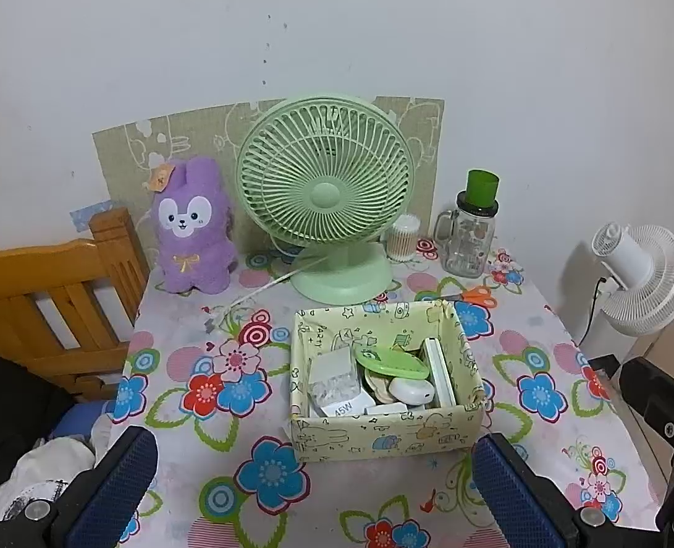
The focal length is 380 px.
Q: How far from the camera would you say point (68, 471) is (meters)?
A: About 0.474 meters.
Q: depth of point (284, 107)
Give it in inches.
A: About 15.4 inches.
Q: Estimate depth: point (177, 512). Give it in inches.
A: About 13.0 inches.
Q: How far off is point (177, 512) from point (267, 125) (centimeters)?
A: About 44.7 centimeters.
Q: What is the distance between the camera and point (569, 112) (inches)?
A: About 25.4 inches.
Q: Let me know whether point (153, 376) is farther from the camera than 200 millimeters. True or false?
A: True.
